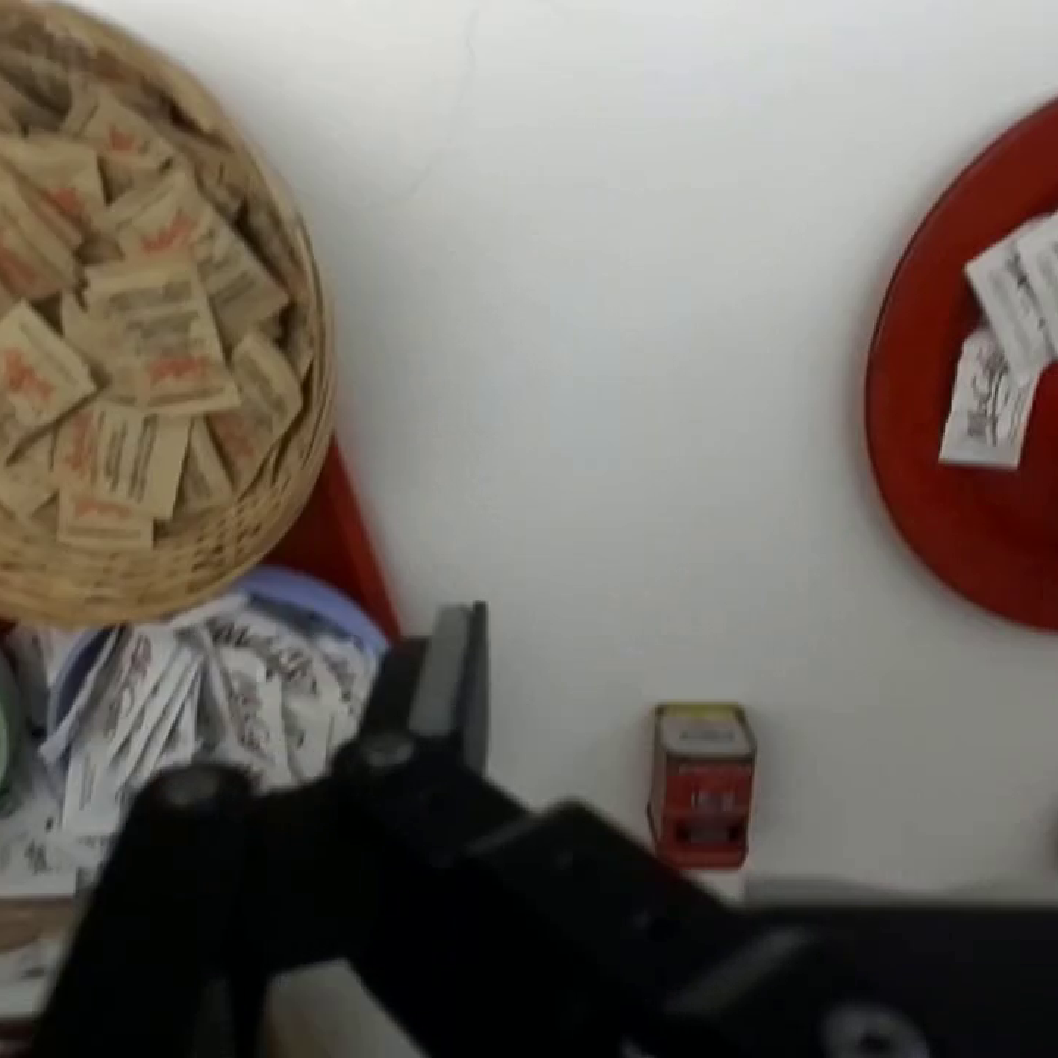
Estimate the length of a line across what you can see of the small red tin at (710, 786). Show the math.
True span ≈ 4.9 cm
Endpoints: (651, 783), (753, 789)
Span in the image = √((753 − 651)² + (789 − 783)²) = 102 px
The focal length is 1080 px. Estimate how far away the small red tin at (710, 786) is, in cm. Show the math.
Depth = focal length × true span / span in the image = 1080 × 4.9 / 102 = 51.9 cm
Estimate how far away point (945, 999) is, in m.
0.086
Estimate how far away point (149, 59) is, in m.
0.349
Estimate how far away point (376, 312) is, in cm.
46.2
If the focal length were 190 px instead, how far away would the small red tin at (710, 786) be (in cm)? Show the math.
Depth = focal length × true span / span in the image = 190 × 4.9 / 102 = 9.1 cm
